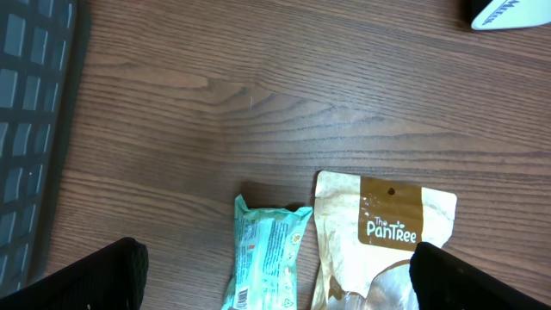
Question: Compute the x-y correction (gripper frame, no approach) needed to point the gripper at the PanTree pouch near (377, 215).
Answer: You'd move 10.0 cm right and 10.1 cm down.

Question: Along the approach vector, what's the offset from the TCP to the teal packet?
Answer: 13.8 cm in the pointing direction.

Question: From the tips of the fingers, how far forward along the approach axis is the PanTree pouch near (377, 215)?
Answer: The PanTree pouch near (377, 215): 15.0 cm.

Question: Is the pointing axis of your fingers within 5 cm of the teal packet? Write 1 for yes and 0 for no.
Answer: 0

